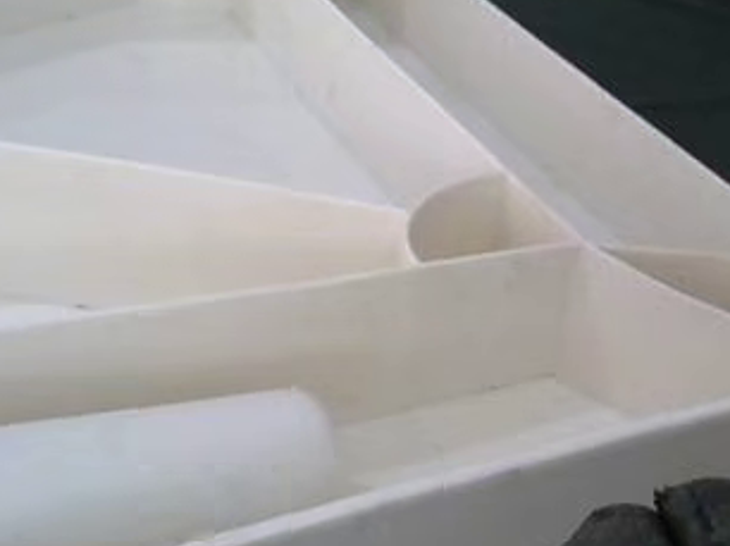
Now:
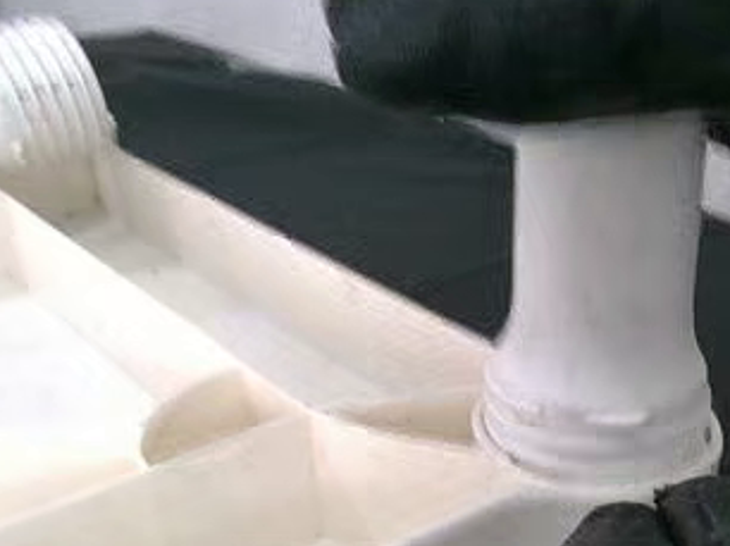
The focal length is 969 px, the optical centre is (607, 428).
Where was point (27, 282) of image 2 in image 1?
[254, 28]
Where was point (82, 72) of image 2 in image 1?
out of view
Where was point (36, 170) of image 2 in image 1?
out of view
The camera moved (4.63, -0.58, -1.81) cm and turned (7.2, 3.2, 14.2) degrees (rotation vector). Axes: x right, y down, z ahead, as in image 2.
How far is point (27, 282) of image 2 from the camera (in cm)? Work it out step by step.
In image 1: (254, 28)
Lens distortion: too large to triangulate
Estimated depth ≈ 33.1 cm
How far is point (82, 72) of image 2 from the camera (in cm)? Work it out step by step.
In image 1: out of view, so can't triangulate
Estimated depth ≈ 36.5 cm
